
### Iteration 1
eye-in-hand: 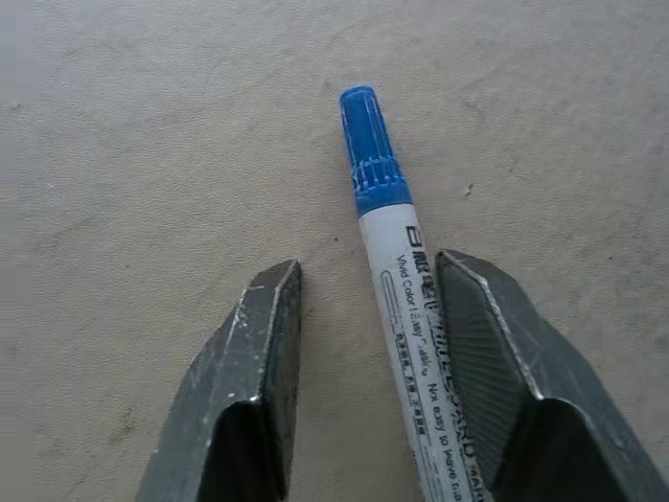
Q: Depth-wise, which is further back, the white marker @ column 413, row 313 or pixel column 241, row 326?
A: The white marker @ column 413, row 313
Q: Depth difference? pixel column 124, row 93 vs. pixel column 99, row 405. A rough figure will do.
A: 30 millimetres

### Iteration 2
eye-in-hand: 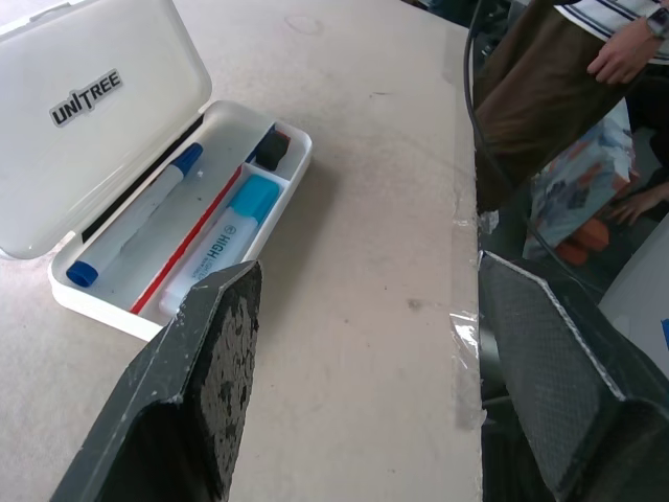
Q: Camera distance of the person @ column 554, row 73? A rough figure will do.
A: 931 millimetres
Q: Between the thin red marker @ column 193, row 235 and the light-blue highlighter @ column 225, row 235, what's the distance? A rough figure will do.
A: 18 millimetres
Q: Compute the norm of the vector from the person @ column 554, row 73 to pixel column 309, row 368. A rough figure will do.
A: 995 millimetres
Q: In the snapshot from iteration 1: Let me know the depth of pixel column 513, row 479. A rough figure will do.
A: 63 millimetres
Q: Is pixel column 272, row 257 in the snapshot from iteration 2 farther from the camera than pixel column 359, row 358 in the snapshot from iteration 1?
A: Yes
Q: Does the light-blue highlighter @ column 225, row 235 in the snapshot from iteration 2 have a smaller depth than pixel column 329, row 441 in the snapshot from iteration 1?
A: No
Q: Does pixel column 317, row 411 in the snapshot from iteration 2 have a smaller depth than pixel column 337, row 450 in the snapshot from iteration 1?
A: No
